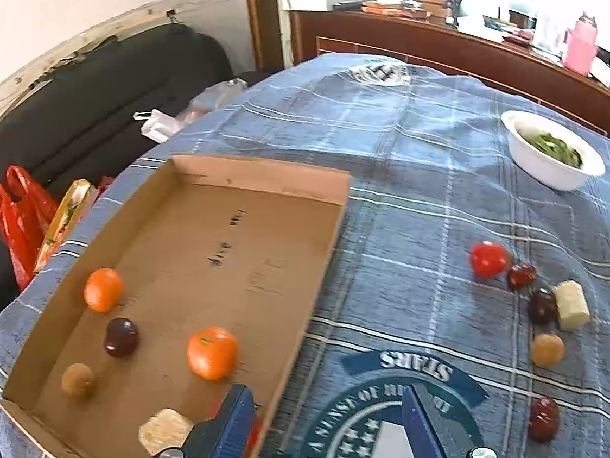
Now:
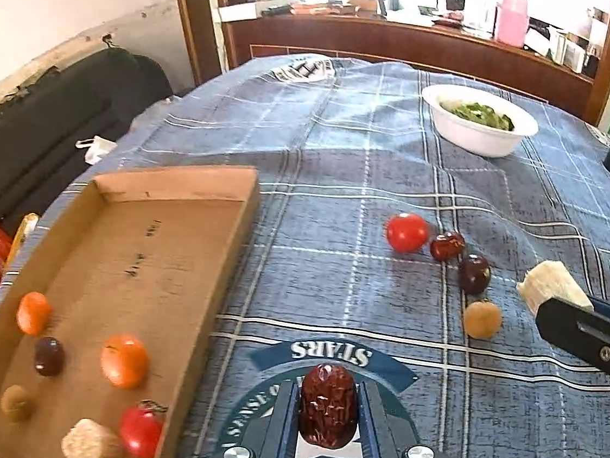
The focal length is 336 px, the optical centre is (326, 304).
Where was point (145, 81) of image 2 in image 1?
[207, 61]
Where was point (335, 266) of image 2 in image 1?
[422, 282]
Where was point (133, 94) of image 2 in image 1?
[194, 72]
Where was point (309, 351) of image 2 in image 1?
[397, 361]
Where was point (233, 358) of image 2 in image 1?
[324, 361]
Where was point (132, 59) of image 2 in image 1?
[195, 37]
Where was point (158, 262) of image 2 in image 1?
[244, 254]
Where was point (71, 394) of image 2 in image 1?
[144, 379]
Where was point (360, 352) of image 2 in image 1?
[442, 367]
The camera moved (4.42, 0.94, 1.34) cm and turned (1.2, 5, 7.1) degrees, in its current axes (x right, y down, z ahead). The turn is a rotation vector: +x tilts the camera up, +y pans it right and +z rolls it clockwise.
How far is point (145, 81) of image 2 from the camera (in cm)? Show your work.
Same point in image 1: (207, 61)
Lens distortion: too large to triangulate
Depth ≈ 93.4 cm
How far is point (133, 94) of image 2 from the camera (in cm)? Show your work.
Same point in image 1: (194, 72)
Lens distortion: too large to triangulate
Depth ≈ 91.1 cm
